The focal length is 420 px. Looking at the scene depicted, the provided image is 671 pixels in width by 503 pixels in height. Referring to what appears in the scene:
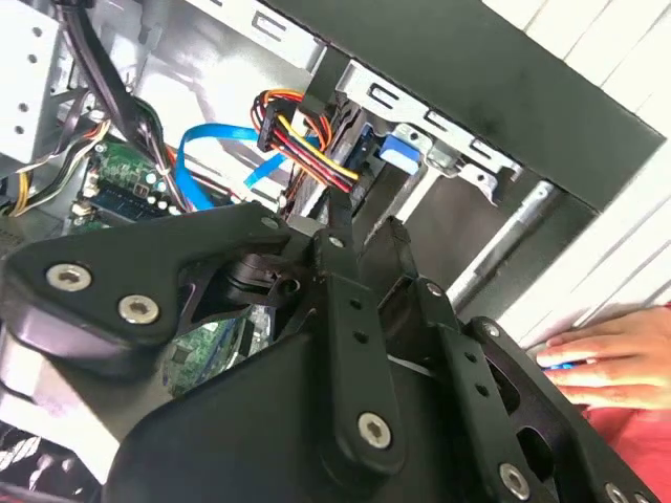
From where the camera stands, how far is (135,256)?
0.252 ft

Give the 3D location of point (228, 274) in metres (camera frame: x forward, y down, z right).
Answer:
(0.103, 0.006, -0.026)

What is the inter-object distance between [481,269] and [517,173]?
0.047 metres

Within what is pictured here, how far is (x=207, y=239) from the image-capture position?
9.1cm

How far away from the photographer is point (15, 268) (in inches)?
2.47

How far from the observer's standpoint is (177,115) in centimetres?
32.3

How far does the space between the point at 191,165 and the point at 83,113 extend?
0.279 ft

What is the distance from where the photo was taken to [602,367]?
0.378 meters

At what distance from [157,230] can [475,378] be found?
0.072 metres

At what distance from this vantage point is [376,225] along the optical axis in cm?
19.8

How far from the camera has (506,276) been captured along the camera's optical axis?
18.9 cm

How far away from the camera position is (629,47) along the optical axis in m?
0.306

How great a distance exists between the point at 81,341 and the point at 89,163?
313 mm

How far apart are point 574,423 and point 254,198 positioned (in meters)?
0.298

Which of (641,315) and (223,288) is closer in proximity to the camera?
(223,288)

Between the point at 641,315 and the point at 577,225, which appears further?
the point at 641,315

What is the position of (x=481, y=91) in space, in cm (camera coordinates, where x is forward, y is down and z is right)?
(15.0, -5.7, 5.4)

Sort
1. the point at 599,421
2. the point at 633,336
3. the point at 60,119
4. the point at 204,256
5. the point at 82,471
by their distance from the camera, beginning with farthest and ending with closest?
the point at 599,421
the point at 633,336
the point at 82,471
the point at 60,119
the point at 204,256

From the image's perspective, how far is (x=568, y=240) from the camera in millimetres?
179

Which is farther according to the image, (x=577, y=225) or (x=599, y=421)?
(x=599, y=421)

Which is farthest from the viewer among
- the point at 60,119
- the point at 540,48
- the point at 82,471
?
the point at 82,471

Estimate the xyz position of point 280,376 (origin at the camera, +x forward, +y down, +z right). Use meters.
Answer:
(0.073, 0.022, -0.009)

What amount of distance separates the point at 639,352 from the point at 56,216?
21.11 inches
